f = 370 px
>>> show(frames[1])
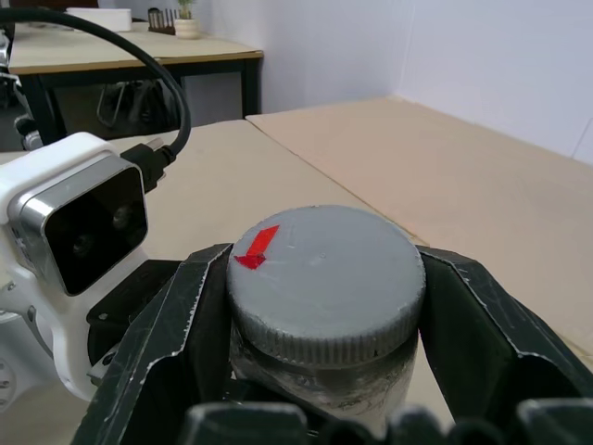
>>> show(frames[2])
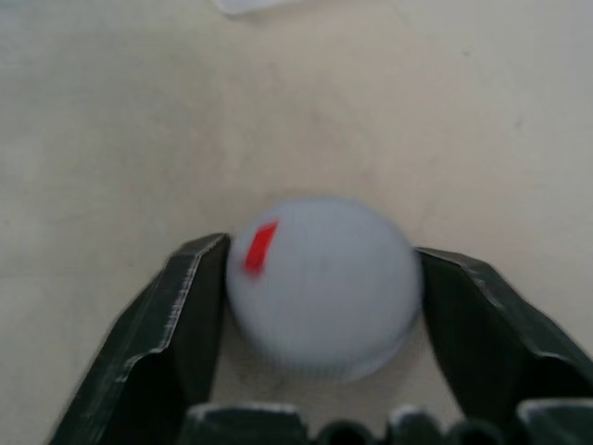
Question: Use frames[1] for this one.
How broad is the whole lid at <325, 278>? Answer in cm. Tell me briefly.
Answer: Roughly 4.4 centimeters.

